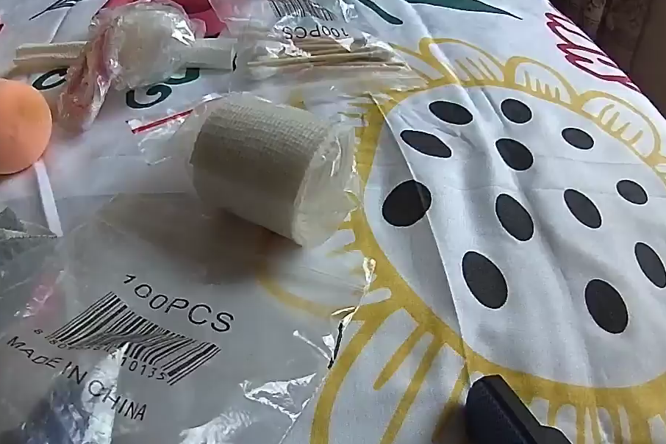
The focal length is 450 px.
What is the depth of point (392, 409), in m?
0.11
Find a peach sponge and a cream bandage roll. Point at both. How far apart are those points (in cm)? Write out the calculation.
Peach sponge: at (6, 122), depth ≈ 14.5 cm
Cream bandage roll: at (272, 165), depth ≈ 11.8 cm
Offset in the image plane ≈ 10.6 cm
Depth offset = 14.5 − 11.8 = 2.7 cm
Straight-line distance = √(offset in the image plane² + depth offset²) = √(10.6² + 2.7²) = 10.9 cm
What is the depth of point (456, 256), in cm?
13.7
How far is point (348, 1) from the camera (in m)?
0.26
